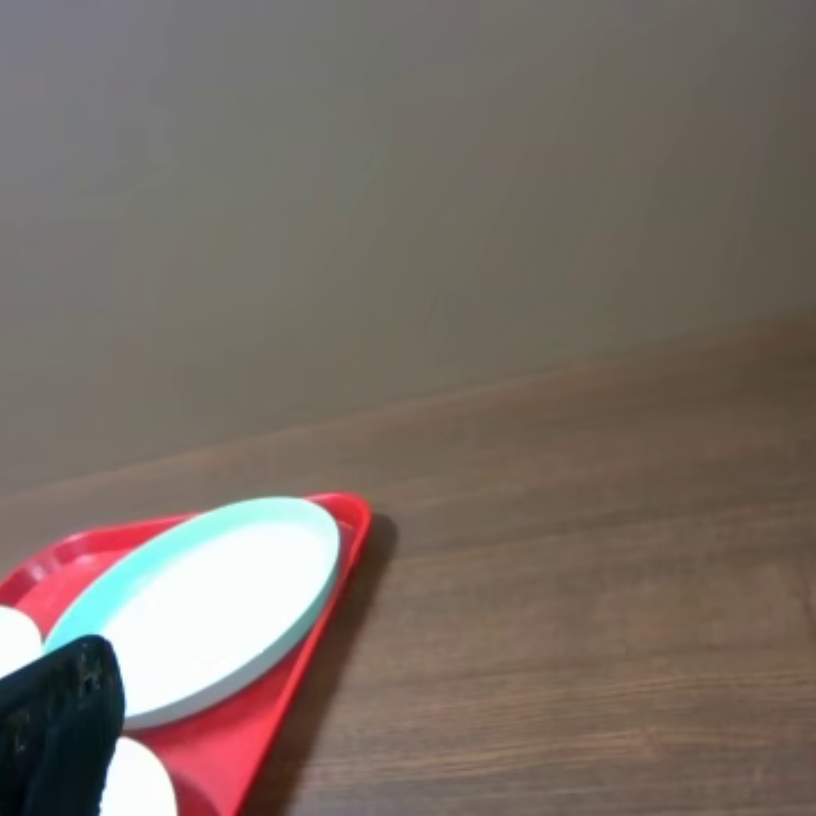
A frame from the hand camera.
How much should the hand move in the plane at right angles to the fingers to point right at the red tray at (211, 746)?

left 12.6 centimetres; down 22.1 centimetres

From the tips of the fingers, how far forward along the approach axis is the white plate at (205, 604)?

around 28.9 centimetres

How far forward must the end effector still travel before its fingertips draw level with the red tray?

around 17.6 centimetres

How far should the hand move laterally to line up with the white plate at (205, 604)?

left 16.8 centimetres

